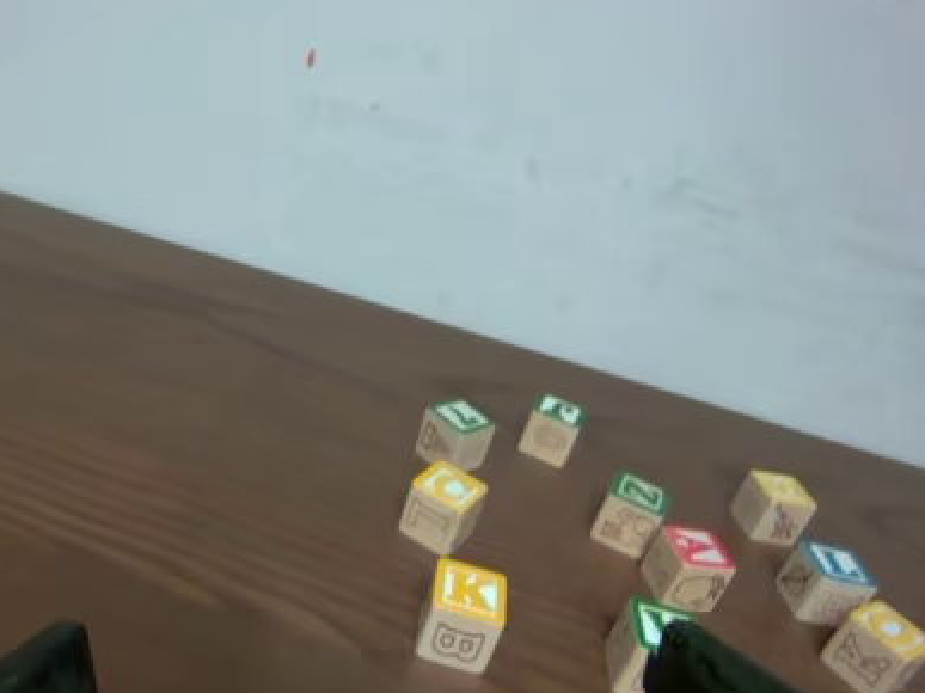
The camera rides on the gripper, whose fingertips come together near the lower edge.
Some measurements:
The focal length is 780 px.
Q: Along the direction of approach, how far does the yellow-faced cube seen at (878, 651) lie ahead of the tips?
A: About 19.4 centimeters.
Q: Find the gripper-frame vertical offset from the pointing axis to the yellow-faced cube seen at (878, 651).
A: Down by 18.8 centimeters.
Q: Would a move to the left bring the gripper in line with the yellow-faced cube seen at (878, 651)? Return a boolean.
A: False
